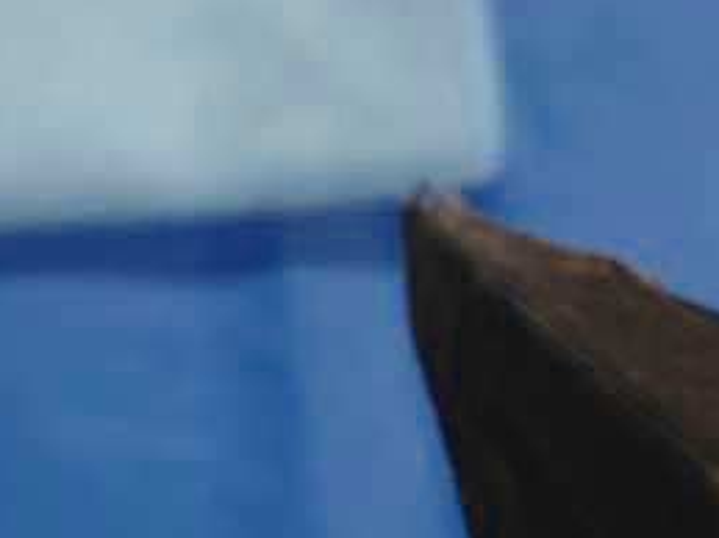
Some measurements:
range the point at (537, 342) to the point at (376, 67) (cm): 15.6
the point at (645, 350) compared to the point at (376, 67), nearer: point at (645, 350)
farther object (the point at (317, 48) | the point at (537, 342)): point at (317, 48)
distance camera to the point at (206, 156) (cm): 26.0
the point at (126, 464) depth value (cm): 25.3
